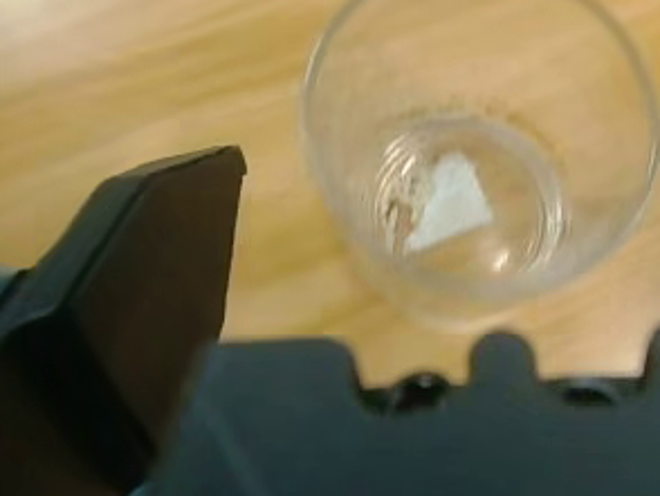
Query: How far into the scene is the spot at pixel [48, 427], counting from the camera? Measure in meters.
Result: 0.085
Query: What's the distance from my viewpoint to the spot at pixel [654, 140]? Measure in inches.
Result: 4.9
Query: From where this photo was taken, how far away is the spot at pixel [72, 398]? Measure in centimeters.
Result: 8.7
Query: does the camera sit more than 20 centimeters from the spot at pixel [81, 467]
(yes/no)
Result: no
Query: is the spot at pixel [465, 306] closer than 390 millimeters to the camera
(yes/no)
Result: yes
